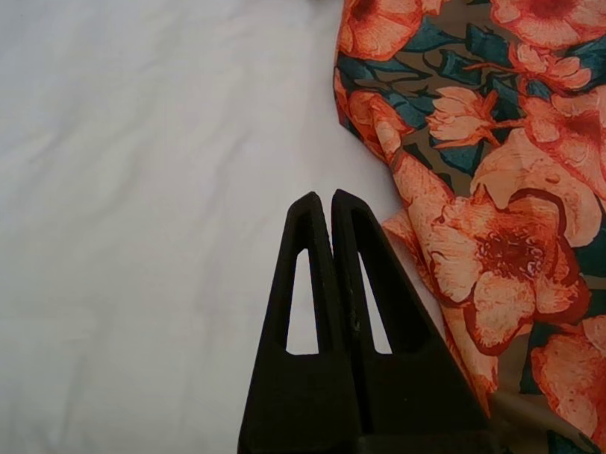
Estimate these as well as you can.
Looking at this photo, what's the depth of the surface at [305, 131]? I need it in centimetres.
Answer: Estimated at 34.4 cm.
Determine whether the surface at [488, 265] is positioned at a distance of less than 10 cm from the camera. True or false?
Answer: false
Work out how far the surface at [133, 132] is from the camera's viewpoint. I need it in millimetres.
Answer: About 337 mm.
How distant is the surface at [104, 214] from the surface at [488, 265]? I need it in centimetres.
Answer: 23.5 cm or so.
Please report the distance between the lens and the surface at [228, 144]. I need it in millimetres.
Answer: About 335 mm from the camera.
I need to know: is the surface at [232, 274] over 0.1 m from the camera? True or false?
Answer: true
